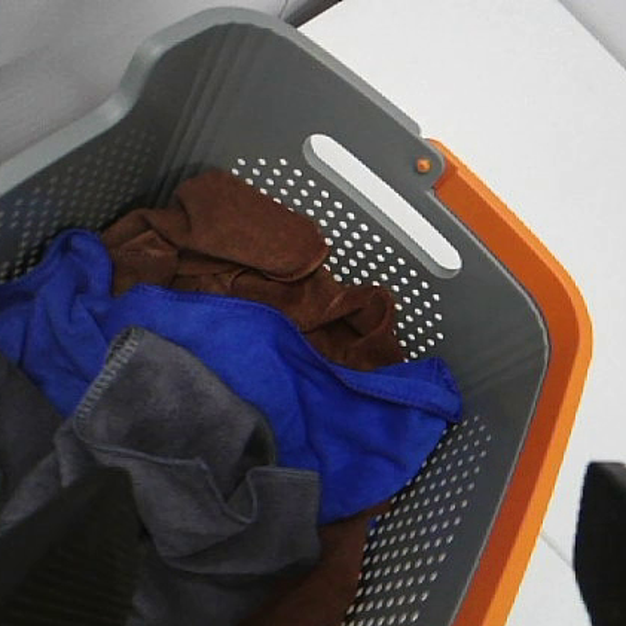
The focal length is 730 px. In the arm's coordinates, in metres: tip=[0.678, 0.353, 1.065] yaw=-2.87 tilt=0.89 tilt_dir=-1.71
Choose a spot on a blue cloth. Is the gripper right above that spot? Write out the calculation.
Blue cloth: at (284, 379)
Where the gripper would land: (54, 615)
Gap right in the picture ≈ 0.100 m
Gap up in the picture ≈ 0.133 m
Picture right, in the arm's axes = (cos(yaw), sin(yaw)) = (cos(-2.87), sin(-2.87)) = (-0.963, -0.268)
Picture up, in the arm's axes = (-sin(yaw), cos(yaw)) = (0.268, -0.963)
Move = gap right × picture right + gap up × picture up = 0.100 × (-0.963, -0.268) + 0.133 × (0.268, -0.963) = (-0.061, -0.155) m
New position = tip + move = (0.678, 0.353) + (-0.061, -0.155) = (0.617, 0.198) m
Distance to move = √((-0.061)² + (-0.155)²) = 0.167 m
Lined up (within 0.02 m)? 0.167 ≥ 0.02, so no
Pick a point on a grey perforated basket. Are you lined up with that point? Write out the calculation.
Grey perforated basket: at (372, 110)
Where the gripper would land: (54, 615)
Gap right in the picture ≈ 0.091 m
Gap up in the picture ≈ 0.242 m
Picture right, in the arm's axes = (cos(yaw), sin(yaw)) = (cos(-2.87), sin(-2.87)) = (-0.963, -0.268)
Picture up, in the arm's axes = (-sin(yaw), cos(yaw)) = (0.268, -0.963)
Move = gap right × picture right + gap up × picture up = 0.091 × (-0.963, -0.268) + 0.242 × (0.268, -0.963) = (-0.023, -0.257) m
New position = tip + move = (0.678, 0.353) + (-0.023, -0.257) = (0.655, 0.096) m
Distance to move = √((-0.023)² + (-0.257)²) = 0.258 m
Lined up (within 0.02 m)? 0.258 ≥ 0.02, so no
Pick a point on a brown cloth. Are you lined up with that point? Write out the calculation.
Brown cloth: at (241, 231)
Where the gripper would land: (54, 615)
Gap right in the picture ≈ 0.058 m
Gap up in the picture ≈ 0.211 m
Picture right, in the arm's axes = (cos(yaw), sin(yaw)) = (cos(-2.87), sin(-2.87)) = (-0.963, -0.268)
Picture up, in the arm's axes = (-sin(yaw), cos(yaw)) = (0.268, -0.963)
Move = gap right × picture right + gap up × picture up = 0.058 × (-0.963, -0.268) + 0.211 × (0.268, -0.963) = (0.001, -0.219) m
New position = tip + move = (0.678, 0.353) + (0.001, -0.219) = (0.679, 0.134) m
Distance to move = √(0.001² + (-0.219)²) = 0.219 m
Lined up (within 0.02 m)? 0.219 ≥ 0.02, so no
